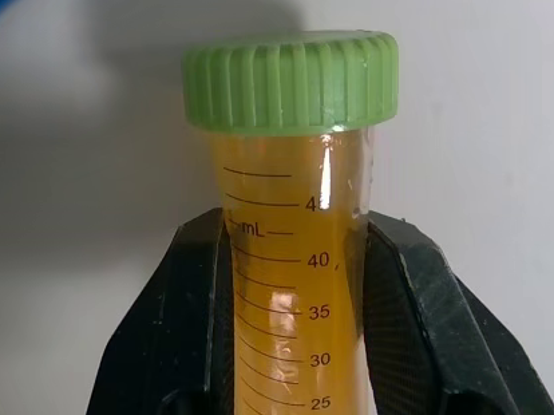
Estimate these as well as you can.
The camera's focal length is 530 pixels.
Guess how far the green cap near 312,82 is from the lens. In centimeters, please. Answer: ~7.6 cm
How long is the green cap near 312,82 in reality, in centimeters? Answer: ~3.3 cm
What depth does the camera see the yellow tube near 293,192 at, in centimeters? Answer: ~8.3 cm
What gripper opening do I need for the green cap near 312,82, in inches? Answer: ~0.6 in
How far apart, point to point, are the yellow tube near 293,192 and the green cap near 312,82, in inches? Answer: ~0.7 in
